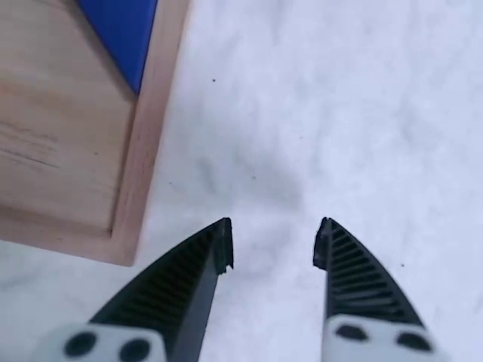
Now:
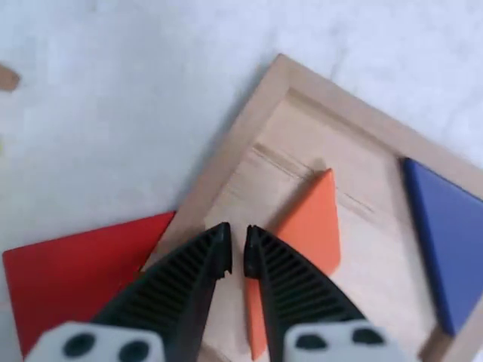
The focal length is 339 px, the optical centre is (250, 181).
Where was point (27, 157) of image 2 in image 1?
out of view
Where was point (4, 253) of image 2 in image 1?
out of view
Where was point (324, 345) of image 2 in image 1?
on the gripper
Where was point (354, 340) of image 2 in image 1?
on the gripper
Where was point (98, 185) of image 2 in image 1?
out of view
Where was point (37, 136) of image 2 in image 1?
out of view
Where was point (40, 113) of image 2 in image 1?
out of view
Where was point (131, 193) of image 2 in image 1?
out of view
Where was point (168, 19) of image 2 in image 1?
out of view
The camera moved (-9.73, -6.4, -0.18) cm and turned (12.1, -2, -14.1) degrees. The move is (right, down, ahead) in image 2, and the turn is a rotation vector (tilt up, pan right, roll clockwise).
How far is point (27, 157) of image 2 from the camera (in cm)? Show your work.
Match in image 1: out of view, so can't triangulate
Depth by eye ≈ 12.9 cm
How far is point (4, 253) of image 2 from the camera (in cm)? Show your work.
Match in image 1: out of view, so can't triangulate
Depth by eye ≈ 12.8 cm
